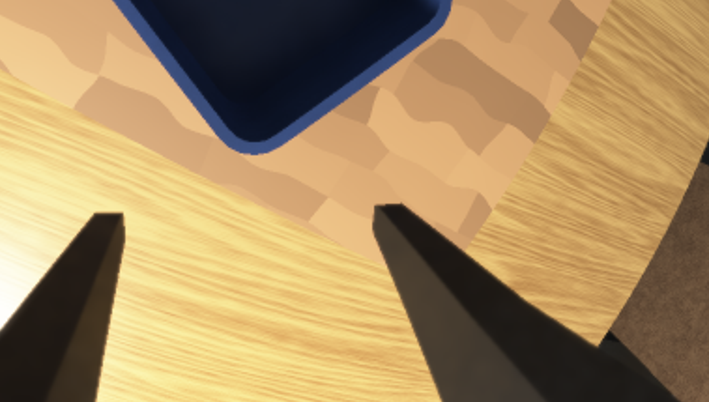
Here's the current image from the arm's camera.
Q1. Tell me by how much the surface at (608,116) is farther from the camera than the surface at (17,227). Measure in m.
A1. Approximately 0.089 metres

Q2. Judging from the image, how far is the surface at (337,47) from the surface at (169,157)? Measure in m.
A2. Approximately 0.117 metres

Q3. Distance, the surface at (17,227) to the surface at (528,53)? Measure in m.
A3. Approximately 0.350 metres

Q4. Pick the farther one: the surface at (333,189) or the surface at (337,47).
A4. The surface at (333,189)

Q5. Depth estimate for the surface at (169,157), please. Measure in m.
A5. Approximately 0.311 metres

